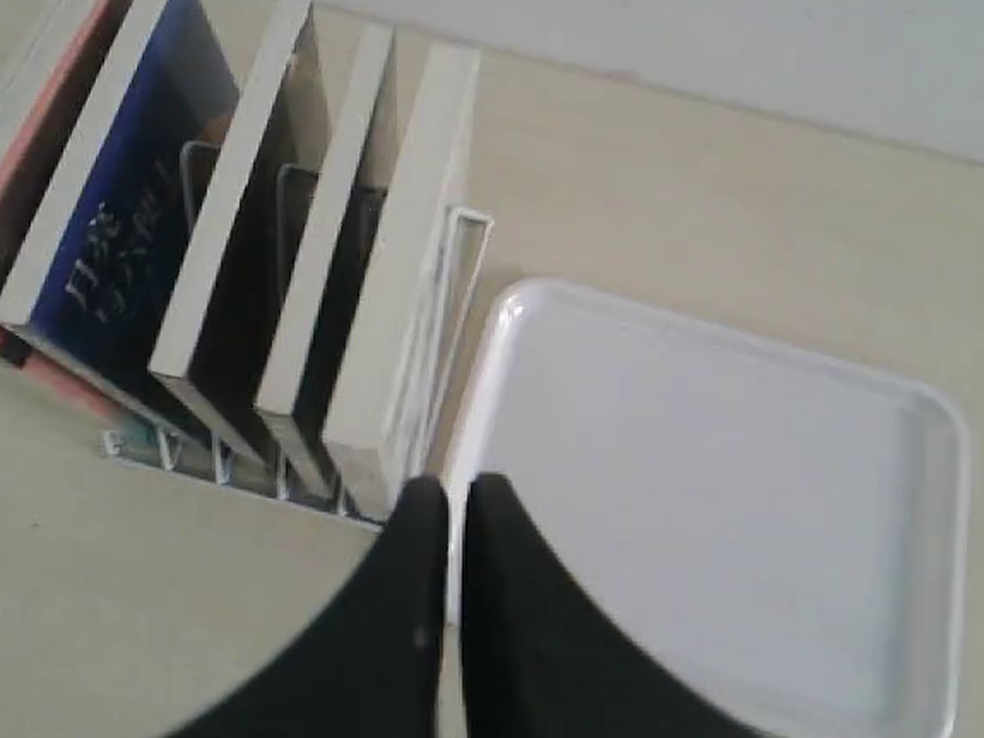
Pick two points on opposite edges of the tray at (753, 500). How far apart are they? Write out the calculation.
Physical size ≈ 26.4 cm
Opposite edges: (451, 448), (961, 595)
Apparent size = √((961 − 451)² + (595 − 448)²) = 531 px
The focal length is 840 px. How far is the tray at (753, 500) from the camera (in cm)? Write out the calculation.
Distance = focal length × physical size / apparent size = 840 × 26.4 / 531 = 41.8 cm
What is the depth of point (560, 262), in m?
0.496
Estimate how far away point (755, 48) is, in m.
0.495
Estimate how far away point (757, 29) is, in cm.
48.1
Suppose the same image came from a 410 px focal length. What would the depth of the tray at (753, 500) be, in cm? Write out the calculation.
Distance = focal length × physical size / apparent size = 410 × 26.4 / 531 = 20.4 cm
